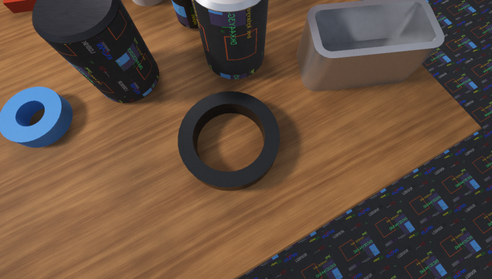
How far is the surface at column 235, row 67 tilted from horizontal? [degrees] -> 90°
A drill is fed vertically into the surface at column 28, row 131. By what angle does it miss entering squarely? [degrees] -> 0°
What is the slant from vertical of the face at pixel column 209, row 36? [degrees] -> 0°
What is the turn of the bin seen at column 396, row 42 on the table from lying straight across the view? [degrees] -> 6°
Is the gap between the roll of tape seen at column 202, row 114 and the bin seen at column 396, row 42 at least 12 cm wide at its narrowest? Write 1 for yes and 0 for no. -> 0
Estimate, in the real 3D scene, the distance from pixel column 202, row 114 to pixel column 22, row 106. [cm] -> 21 cm
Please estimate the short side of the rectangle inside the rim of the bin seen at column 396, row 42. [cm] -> 5 cm
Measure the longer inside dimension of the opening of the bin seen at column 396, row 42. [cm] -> 12 cm
